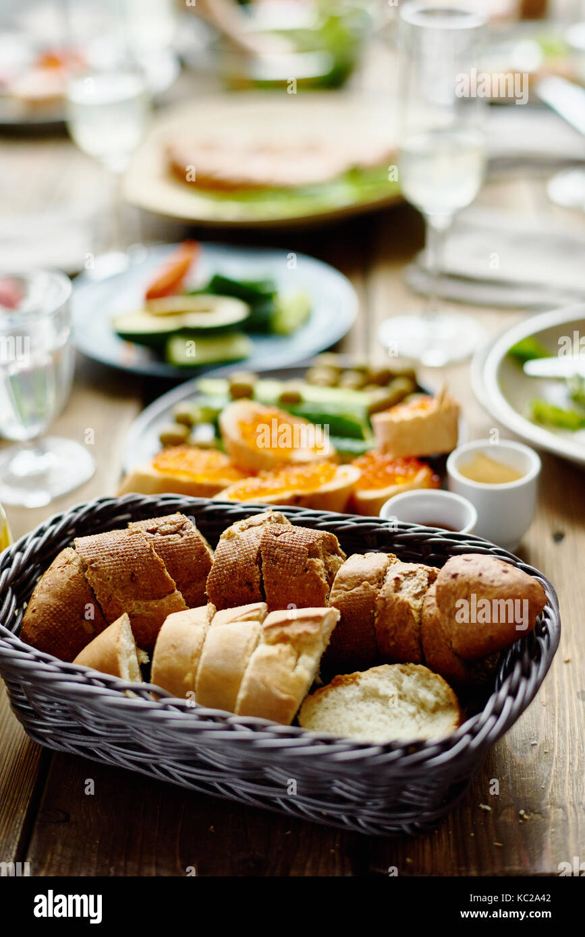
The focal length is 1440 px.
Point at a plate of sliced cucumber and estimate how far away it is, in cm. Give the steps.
Pixel: (210, 309)
Edges: (75, 317), (356, 300)
Span in pixels = sqrt((356 - 75)^2 + (317 - 300)^2) = 282 px
Real span: about 22.5 cm
Depth = focal length * real span / span in pixels = 1440 * 22.5 / 282 = 114.9 cm
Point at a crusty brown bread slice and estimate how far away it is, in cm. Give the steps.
Pixel: (383, 704)
Edges: (301, 708), (457, 703)
Span in pixels = sqrt((457 - 301)^2 + (708 - 703)^2) = 156 px
Real span: about 8.4 cm
Depth = focal length * real span / span in pixels = 1440 * 8.4 / 156 = 77.5 cm
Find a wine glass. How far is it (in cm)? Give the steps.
Pixel: (110, 135)
Edges: (106, 65), (115, 271)
Span in pixels = sqrt((115 - 106)^2 + (271 - 65)^2) = 206 px
Real span: about 17.9 cm
Depth = focal length * real span / span in pixels = 1440 * 17.9 / 206 = 125.1 cm
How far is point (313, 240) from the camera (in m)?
1.315
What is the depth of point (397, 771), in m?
0.716
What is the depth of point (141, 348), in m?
1.120
